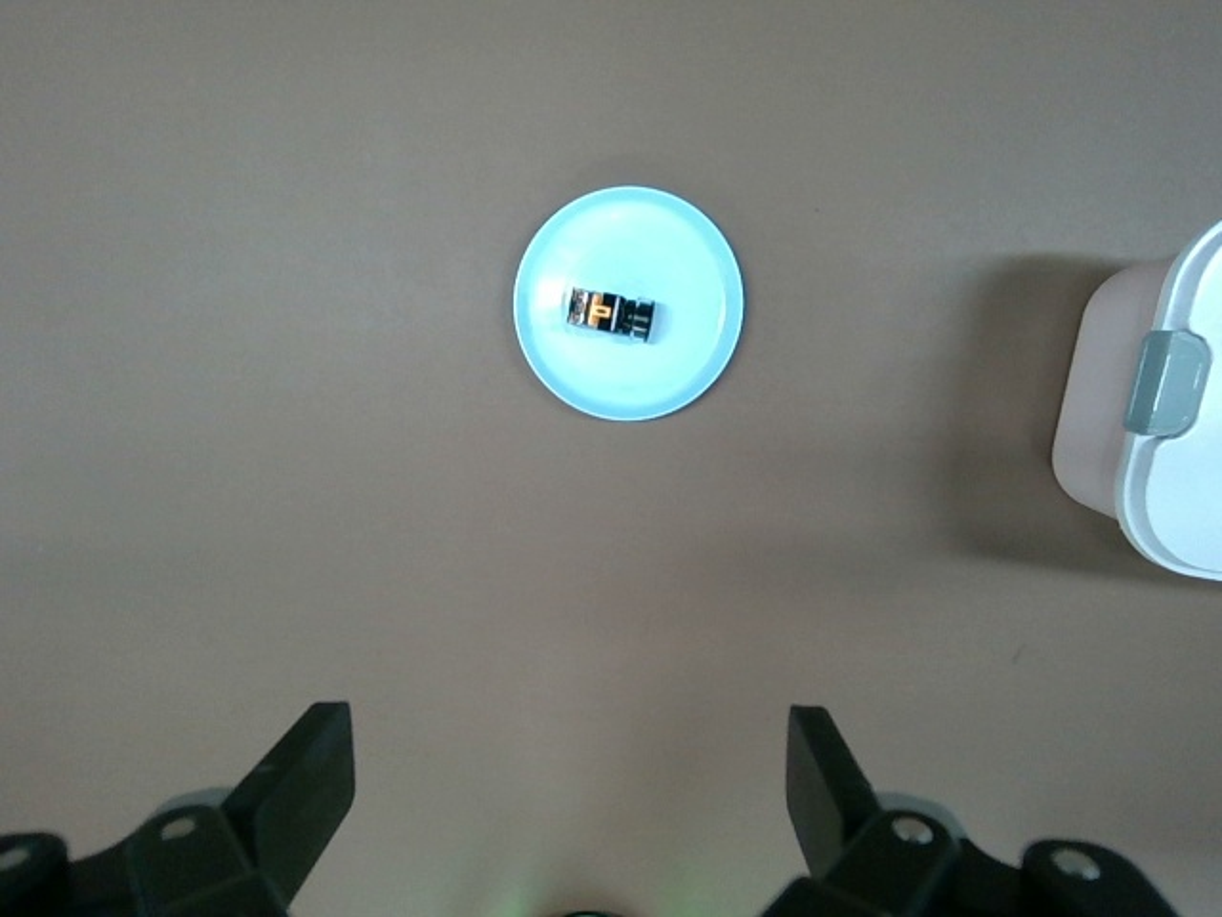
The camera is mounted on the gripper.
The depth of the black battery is 58cm.
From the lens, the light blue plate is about 60cm away.
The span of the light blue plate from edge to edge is 19cm.
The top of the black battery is 4cm above the table.
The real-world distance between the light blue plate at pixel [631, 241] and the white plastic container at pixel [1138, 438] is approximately 39cm.
